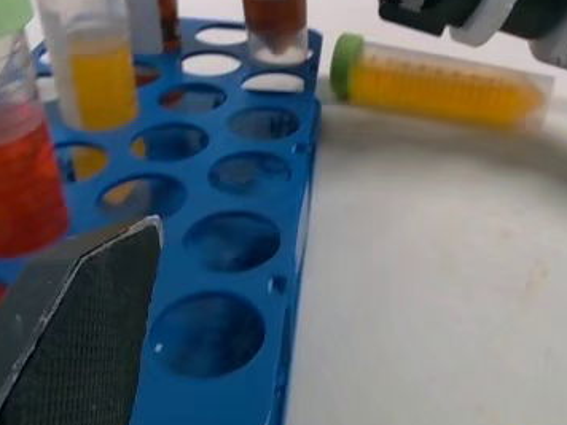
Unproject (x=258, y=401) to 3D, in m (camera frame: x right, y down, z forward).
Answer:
(-0.005, 0.041, 0.140)

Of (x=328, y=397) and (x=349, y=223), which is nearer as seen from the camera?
(x=328, y=397)

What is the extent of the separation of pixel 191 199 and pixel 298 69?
0.104m

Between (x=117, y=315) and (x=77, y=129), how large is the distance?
168 mm

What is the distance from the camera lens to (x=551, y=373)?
198mm

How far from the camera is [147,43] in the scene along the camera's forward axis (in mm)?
291

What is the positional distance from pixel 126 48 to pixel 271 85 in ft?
0.234

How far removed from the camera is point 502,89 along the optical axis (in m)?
0.321

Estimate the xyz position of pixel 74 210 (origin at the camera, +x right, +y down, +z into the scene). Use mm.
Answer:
(-64, -1, 197)

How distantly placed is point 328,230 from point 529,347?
0.090 m

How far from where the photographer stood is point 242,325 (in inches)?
6.54

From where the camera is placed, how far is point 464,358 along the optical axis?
204mm

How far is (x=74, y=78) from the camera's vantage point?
0.225m

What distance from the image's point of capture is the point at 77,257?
0.250 ft

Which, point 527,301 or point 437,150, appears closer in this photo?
point 527,301

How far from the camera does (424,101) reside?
1.093ft

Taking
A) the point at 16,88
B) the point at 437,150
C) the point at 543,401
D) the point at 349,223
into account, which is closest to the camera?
the point at 16,88

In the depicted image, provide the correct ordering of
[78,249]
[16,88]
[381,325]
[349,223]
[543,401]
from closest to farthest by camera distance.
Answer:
[78,249], [16,88], [543,401], [381,325], [349,223]

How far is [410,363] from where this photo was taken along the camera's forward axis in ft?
0.665

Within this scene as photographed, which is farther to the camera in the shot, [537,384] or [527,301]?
[527,301]

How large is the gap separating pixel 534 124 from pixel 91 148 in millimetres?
226

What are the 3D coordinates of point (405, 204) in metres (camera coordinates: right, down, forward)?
(0.053, -0.004, 0.272)

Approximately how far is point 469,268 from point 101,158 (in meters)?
0.141
